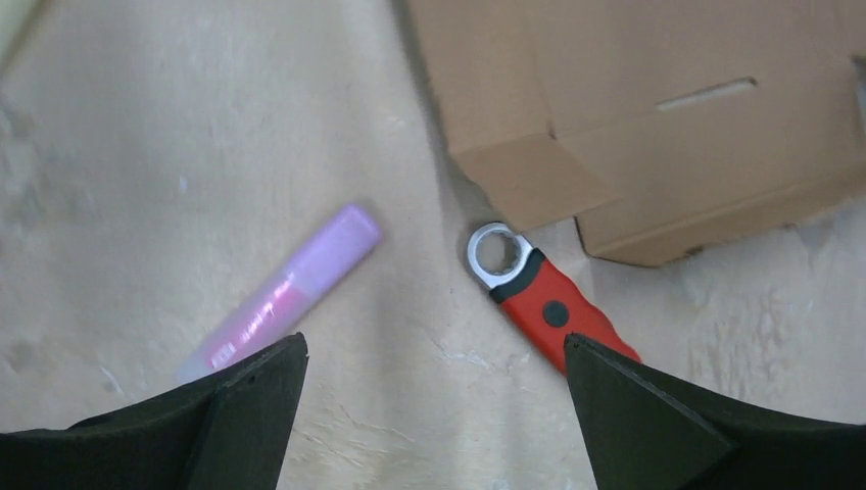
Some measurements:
Prompt: How much farther forward along the tool axis is the box at 651,116 than the fingertips? Roughly is fine. Answer in a sentence.
Response: Depth-wise, along the approach, the box at 651,116 lies in front of the fingers by 5 in.

Prompt: Determine whether the purple marker at 329,255 is within 7.3 in of the end-effector fingertips. Reply YES or NO.
Response: YES.

Prompt: Checking alignment with the red-handled wrench at 536,295: does the arm go left or right? Answer in a sentence.
Response: Relative to my fingers, the red-handled wrench at 536,295 is on my right.

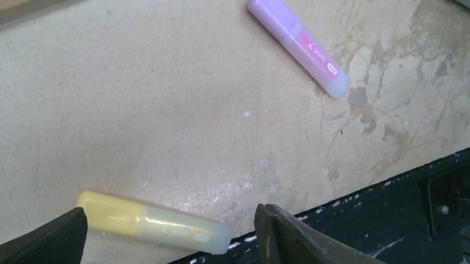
Prompt: How much farther forward along the tool axis is the purple marker at 269,8 than the fingertips? Roughly is fine. Answer in a sentence.
Response: Depth-wise, along the approach, the purple marker at 269,8 lies in front of the fingers by 7 in.

Prompt: Checking alignment with the purple marker at 269,8: does the arm go left or right? Answer in a sentence.
Response: Relative to my fingers, the purple marker at 269,8 is on my right.

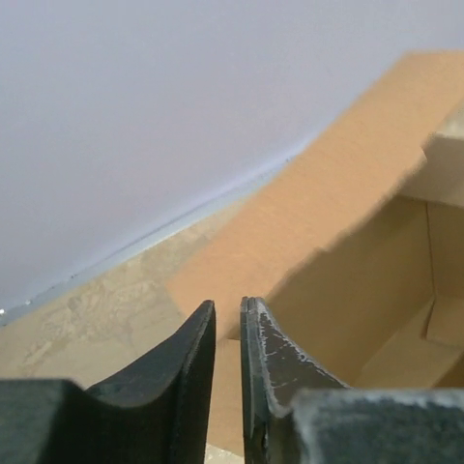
Prompt: How much farther forward along the tool axis is the box at 447,256 than the fingertips? Roughly is fine. Answer in a sentence.
Response: Depth-wise, along the approach, the box at 447,256 lies in front of the fingers by 6 in.

Prompt: Checking alignment with the box at 447,256: does the arm go left or right? Answer in a sentence.
Response: Relative to my fingers, the box at 447,256 is on my right.

